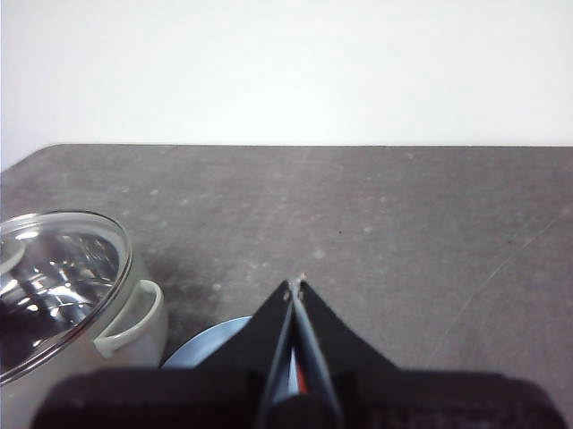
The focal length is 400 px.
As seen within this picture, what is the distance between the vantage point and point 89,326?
32.5cm

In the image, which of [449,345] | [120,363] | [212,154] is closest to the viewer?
[120,363]

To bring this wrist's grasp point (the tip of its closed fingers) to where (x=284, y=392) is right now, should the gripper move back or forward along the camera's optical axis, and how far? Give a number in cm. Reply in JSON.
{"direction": "back", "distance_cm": 2.4}

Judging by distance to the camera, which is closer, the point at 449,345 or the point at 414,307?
the point at 449,345

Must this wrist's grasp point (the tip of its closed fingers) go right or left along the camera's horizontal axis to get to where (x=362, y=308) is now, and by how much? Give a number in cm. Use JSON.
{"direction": "right", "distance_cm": 8.0}

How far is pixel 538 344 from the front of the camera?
409 millimetres

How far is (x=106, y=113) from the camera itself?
91.3 centimetres

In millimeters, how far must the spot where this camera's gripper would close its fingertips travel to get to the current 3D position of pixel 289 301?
23

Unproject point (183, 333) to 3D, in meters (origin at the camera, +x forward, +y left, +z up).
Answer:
(0.473, 0.128, -0.141)

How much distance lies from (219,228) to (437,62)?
464 millimetres

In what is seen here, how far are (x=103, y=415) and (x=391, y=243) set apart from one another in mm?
532

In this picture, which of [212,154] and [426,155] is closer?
[426,155]

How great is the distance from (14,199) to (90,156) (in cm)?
18.2

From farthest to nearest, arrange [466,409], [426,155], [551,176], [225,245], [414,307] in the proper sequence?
[426,155], [551,176], [225,245], [414,307], [466,409]

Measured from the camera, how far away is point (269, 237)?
60.1cm

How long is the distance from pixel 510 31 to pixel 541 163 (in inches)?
8.64

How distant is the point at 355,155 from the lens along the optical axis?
2.545ft

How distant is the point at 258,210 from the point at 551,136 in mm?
537

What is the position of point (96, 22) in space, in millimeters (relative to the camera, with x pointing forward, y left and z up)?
(799, 389, 377)

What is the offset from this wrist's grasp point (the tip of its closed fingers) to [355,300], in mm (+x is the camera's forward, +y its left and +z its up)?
(350, -75, -79)

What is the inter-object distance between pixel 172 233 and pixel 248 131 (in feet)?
1.043

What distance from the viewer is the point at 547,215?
22.28 inches

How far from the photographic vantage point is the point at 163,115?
883 millimetres

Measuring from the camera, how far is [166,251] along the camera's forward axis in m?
0.600

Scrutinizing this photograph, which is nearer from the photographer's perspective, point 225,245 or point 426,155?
point 225,245

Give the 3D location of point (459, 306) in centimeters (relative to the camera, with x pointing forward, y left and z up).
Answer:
(45.9, -18.8, -10.5)

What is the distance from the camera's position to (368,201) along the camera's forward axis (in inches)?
25.42
